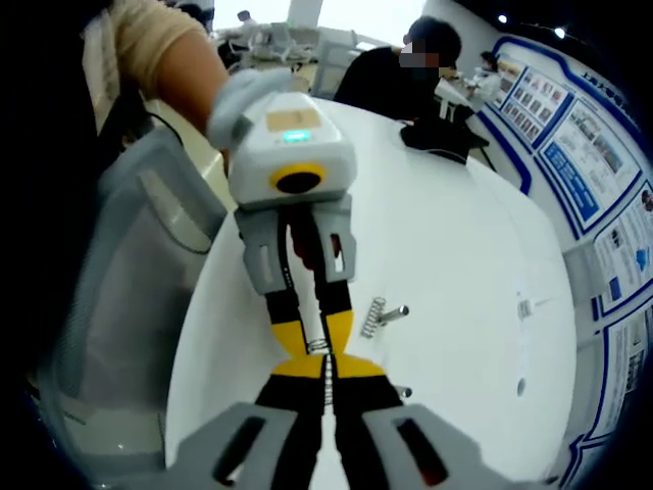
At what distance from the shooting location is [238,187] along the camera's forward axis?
10.5 centimetres

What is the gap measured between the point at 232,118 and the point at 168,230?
0.787ft

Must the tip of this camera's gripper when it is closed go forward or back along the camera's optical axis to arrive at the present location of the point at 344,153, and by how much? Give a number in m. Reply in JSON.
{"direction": "back", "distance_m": 0.030}

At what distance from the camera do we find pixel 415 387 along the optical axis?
0.23m

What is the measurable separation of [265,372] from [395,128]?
24.78 inches

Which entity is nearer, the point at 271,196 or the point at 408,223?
the point at 271,196

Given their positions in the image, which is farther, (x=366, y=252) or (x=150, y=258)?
(x=366, y=252)

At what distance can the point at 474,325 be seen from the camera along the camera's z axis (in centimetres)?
28.3

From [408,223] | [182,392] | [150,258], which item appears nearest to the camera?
[182,392]

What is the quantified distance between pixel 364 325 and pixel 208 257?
21.8 centimetres

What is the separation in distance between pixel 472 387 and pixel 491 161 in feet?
10.83

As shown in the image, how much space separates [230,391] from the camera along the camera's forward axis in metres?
0.18

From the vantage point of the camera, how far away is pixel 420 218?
358mm

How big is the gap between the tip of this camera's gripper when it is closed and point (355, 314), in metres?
0.14

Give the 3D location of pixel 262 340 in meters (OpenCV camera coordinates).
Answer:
(-0.076, 0.099, 0.221)

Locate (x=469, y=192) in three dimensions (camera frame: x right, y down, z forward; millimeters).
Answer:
(358, -155, 452)

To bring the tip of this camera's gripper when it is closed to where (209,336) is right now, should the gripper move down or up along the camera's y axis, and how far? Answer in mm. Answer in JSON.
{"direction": "down", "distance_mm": 35}

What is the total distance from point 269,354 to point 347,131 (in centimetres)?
47.6

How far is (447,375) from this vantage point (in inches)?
9.35

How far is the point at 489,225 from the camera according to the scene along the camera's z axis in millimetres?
412

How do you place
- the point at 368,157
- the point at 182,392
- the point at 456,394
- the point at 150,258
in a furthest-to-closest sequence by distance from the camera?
the point at 368,157 > the point at 456,394 > the point at 150,258 > the point at 182,392

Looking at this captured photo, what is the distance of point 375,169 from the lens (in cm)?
39.6

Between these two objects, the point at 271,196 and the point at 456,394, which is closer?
the point at 271,196

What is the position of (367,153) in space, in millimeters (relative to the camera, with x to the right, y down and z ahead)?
(81, -211, 418)

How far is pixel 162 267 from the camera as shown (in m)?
0.22

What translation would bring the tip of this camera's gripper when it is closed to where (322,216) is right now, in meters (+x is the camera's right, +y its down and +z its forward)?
(-0.009, -0.087, 0.025)

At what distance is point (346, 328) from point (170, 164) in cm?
25.3
